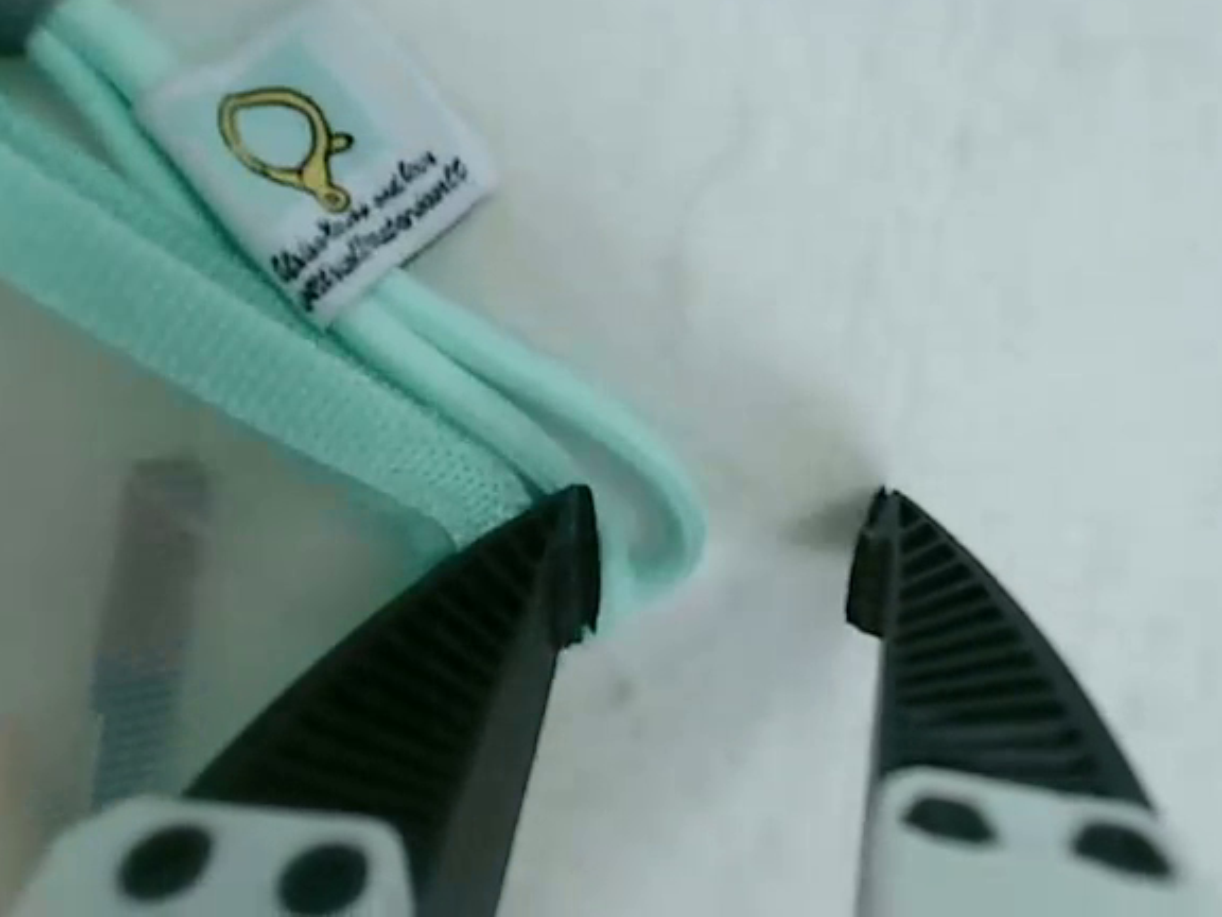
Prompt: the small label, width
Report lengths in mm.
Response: about 33 mm

